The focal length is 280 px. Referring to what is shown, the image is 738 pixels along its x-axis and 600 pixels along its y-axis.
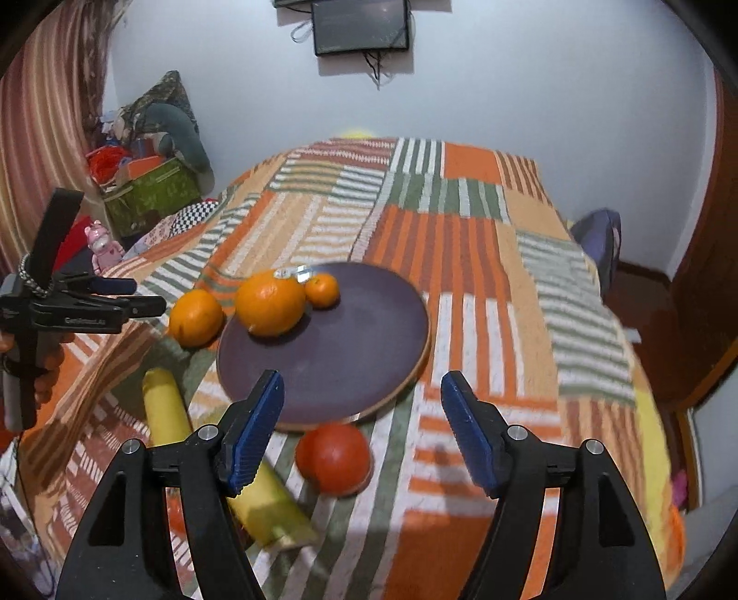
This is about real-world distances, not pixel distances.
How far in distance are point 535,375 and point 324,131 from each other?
1326mm

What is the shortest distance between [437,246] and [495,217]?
13.4 centimetres

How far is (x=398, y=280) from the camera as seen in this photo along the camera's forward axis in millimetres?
276

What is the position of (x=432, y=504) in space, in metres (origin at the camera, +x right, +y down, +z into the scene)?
(0.044, 0.121, 0.139)

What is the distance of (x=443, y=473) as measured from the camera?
158 mm

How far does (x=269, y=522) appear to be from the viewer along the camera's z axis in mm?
116

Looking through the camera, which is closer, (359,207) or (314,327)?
(314,327)

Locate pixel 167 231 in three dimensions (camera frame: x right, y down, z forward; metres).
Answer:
(-0.684, -0.263, 0.819)

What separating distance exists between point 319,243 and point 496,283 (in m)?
0.229

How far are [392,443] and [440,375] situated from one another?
6.7 centimetres

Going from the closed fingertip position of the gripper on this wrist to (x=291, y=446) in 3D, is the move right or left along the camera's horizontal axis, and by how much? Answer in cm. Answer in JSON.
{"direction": "left", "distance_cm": 4.9}

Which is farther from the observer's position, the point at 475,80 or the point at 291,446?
the point at 475,80

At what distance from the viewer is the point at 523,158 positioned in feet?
1.754

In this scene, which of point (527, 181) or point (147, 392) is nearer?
point (147, 392)

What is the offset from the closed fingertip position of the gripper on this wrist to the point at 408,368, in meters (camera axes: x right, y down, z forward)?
(0.034, 0.009, 0.072)

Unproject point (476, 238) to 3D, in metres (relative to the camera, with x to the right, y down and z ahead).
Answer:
(0.160, -0.092, 0.363)

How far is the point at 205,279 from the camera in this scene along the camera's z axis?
0.329m

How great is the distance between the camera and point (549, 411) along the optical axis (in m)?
0.177

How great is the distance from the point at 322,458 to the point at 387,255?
0.852 ft

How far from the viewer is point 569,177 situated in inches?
39.41

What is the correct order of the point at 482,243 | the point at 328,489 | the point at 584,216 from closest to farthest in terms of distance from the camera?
the point at 328,489, the point at 482,243, the point at 584,216

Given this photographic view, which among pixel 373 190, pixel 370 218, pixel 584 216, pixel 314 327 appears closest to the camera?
pixel 314 327

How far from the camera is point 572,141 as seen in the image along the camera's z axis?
876mm

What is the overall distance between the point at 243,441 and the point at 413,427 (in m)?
0.145

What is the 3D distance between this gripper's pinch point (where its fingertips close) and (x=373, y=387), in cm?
7.8

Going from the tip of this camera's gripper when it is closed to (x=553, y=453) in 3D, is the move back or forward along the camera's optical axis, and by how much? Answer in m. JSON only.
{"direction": "back", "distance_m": 0.071}

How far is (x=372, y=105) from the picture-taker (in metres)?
1.029
